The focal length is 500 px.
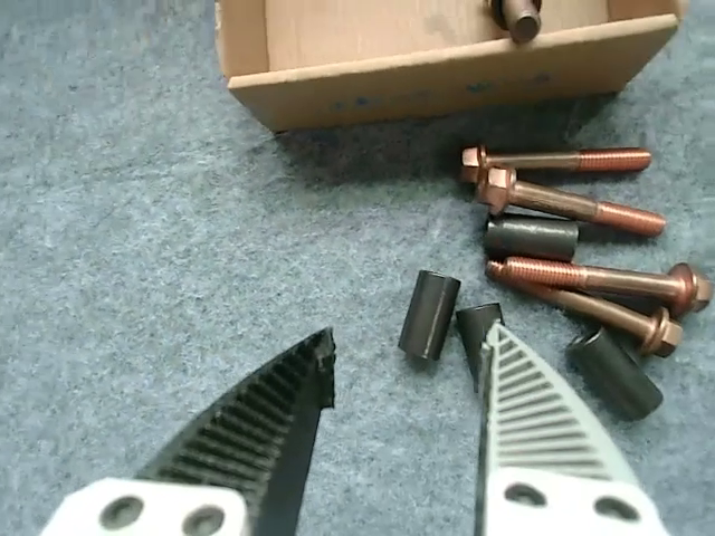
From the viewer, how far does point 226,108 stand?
234 mm

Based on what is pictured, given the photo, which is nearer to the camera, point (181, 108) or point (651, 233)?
point (651, 233)

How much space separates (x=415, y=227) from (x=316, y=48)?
9.2 centimetres

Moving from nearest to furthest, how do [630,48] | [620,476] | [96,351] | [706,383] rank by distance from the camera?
[620,476] < [630,48] < [706,383] < [96,351]

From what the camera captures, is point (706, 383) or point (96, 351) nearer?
point (706, 383)

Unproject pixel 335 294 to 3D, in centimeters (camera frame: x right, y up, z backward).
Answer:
(-0.9, -1.2, -22.1)

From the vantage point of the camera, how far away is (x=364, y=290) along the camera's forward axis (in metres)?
0.219

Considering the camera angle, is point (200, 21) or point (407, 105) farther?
point (200, 21)

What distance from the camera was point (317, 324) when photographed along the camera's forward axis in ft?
0.727

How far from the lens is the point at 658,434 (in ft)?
0.650

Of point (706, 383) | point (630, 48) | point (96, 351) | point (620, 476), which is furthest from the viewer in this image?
point (96, 351)

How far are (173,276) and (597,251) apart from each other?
18.5 centimetres

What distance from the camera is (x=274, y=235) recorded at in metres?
0.227

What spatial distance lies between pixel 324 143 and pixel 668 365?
168mm

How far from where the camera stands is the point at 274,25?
0.753 feet

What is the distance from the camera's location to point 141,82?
241 millimetres

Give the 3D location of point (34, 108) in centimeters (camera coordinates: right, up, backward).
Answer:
(-15.9, 7.8, -24.9)

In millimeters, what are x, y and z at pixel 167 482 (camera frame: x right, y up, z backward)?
(-30, -34, -80)

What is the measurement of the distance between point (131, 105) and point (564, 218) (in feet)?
0.666

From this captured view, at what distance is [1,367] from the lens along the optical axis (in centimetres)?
24.4

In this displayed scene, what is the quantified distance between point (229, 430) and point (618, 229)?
0.177 metres

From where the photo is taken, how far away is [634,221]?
0.196m

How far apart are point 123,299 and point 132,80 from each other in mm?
104
